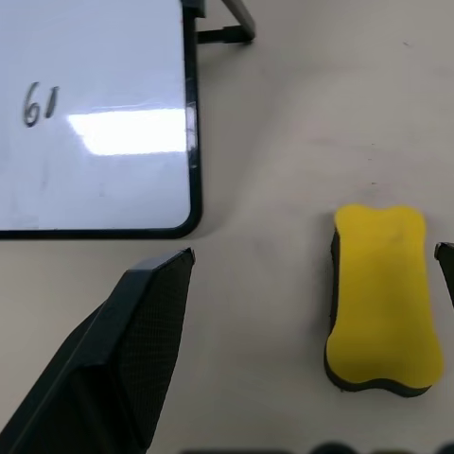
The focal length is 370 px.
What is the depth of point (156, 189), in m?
0.159
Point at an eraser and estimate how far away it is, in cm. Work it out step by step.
Location: (383, 295)
Endpoints: (382, 389), (389, 207)
Size in pixels = sqrt((389 - 382)^2 + (389 - 207)^2) = 182 px
True size: about 6.8 cm
Distance = focal length * true size / size in pixels = 370 * 6.8 / 182 = 13.8 cm
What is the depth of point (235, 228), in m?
0.169
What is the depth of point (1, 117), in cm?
16.4
